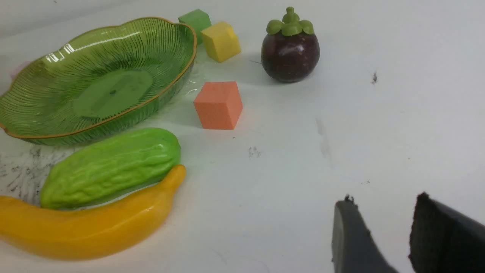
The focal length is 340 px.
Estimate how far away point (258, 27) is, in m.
0.503
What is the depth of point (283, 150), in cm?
31.3
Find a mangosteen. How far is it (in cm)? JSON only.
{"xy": [290, 53], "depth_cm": 35.3}
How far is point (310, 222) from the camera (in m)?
0.254
